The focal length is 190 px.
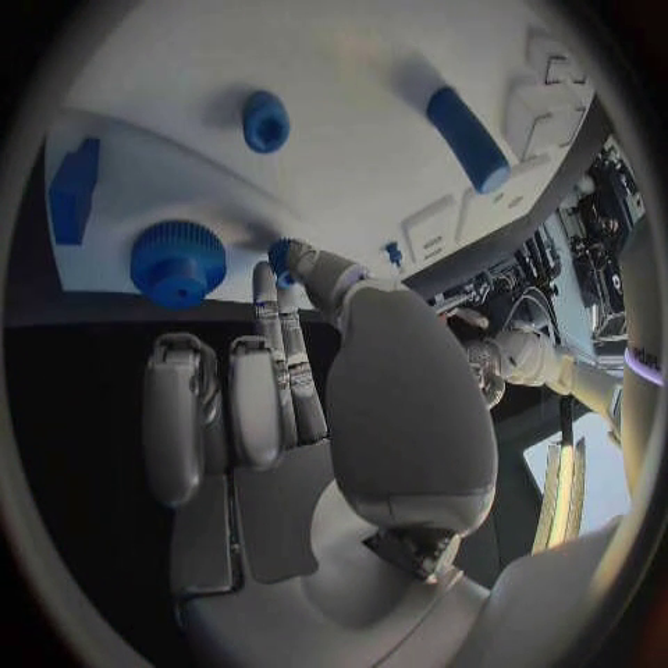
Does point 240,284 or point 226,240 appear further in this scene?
point 240,284

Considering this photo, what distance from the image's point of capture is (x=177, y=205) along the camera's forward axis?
0.064m

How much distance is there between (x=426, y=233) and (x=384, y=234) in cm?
4.6

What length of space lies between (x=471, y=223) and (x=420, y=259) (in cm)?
7.7

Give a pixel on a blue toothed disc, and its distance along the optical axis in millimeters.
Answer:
(178, 262), 79 millimeters

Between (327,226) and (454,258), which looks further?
(454,258)

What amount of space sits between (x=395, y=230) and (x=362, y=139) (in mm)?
107

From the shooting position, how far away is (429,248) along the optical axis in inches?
7.75

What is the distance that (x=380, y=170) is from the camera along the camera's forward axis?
0.083 meters

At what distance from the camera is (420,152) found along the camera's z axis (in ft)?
0.243

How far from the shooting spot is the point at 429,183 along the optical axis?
0.103 m

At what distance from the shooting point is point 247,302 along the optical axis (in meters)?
0.187

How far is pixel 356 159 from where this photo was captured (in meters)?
0.073

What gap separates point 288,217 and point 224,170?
49 millimetres

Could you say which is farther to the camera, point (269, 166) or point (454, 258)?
point (454, 258)

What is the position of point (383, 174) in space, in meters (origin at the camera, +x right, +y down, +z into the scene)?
(0.030, -0.071, 0.087)

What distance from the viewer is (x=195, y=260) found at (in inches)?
3.41

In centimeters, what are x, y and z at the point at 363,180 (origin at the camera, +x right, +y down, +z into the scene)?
(1.9, -6.7, 8.8)
